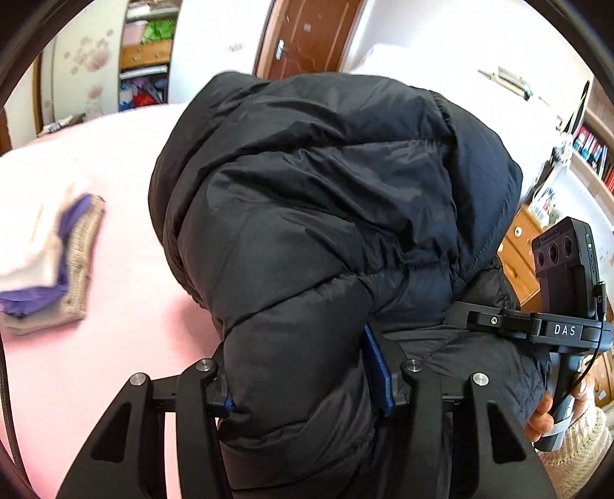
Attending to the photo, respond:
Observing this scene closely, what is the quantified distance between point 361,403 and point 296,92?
0.137m

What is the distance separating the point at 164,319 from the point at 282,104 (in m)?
0.306

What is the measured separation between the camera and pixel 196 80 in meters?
1.277

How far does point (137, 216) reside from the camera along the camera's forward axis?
1.251ft

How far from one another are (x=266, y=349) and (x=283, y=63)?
9.023 ft

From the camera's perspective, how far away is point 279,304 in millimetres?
75

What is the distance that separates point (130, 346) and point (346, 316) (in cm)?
31.0

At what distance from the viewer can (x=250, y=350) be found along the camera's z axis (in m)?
0.071

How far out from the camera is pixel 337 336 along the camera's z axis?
8.0cm

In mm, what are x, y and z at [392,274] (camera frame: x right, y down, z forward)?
(38, 7, 98)

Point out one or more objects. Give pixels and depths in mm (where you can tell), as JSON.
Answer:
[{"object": "bulky black puffer jacket", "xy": [326, 214], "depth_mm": 87}, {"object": "pink bed", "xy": [126, 338], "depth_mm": 242}, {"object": "brown door", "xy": [307, 34]}]

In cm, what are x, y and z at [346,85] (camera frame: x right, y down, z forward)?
(2.0, -8.6, 9.3)

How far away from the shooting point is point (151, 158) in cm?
52.3

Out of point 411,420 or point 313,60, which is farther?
point 313,60

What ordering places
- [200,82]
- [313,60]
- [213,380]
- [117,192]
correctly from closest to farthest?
1. [213,380]
2. [117,192]
3. [200,82]
4. [313,60]

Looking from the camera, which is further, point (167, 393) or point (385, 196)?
point (385, 196)

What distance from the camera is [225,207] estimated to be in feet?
0.264

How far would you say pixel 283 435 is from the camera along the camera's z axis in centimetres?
6.2
